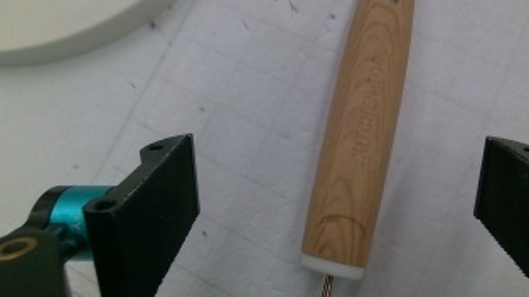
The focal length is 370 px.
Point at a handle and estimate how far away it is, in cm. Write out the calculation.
Location: (349, 181)
Opposite edges: (332, 102), (397, 115)
Size in pixels = √((397 - 332)² + (115 - 102)²) = 66 px
Actual size ≈ 2.2 cm
Distance from the camera = focal length × actual size / size in pixels = 370 × 2.2 / 66 = 12.3 cm
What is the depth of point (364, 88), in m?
0.122
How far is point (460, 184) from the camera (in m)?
0.131
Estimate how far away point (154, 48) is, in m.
0.150
